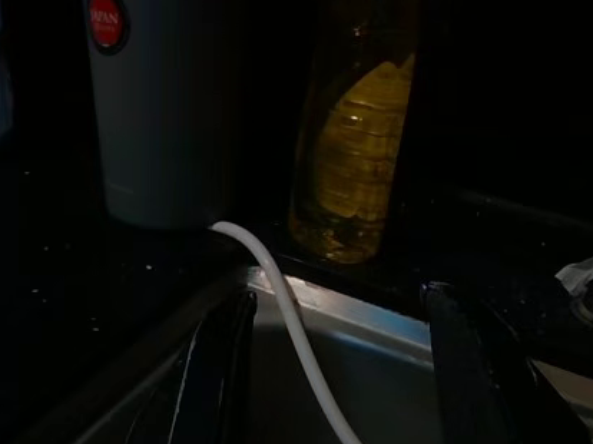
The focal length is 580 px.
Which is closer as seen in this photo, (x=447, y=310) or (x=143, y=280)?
(x=447, y=310)

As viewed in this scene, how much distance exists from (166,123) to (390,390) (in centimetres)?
25.1

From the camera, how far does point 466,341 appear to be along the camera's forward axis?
0.298 ft

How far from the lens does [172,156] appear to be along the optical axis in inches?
16.90

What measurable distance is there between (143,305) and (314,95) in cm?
19.6

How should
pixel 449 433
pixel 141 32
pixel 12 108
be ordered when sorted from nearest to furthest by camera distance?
pixel 449 433 → pixel 141 32 → pixel 12 108

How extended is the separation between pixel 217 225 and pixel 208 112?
93 millimetres

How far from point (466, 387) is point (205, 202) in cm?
38.4

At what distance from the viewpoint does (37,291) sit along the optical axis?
1.223ft

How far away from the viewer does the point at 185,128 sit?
0.422m

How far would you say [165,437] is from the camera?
7.1cm

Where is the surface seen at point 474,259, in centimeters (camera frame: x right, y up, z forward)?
(14.1, -3.0, 46.0)

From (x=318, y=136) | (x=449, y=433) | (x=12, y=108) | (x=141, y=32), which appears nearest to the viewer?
(x=449, y=433)

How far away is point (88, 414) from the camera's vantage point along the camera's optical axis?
1.043ft

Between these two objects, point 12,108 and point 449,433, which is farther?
point 12,108

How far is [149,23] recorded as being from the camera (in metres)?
0.385

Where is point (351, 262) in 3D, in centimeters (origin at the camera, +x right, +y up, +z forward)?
(4.3, -3.1, 45.5)

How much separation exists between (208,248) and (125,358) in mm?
125

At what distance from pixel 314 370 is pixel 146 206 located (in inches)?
7.01

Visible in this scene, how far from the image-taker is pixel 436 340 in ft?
0.338

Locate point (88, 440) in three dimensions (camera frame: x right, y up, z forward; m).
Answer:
(-0.113, -0.118, 0.312)

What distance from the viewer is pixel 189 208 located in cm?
45.2

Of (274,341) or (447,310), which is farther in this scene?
(274,341)
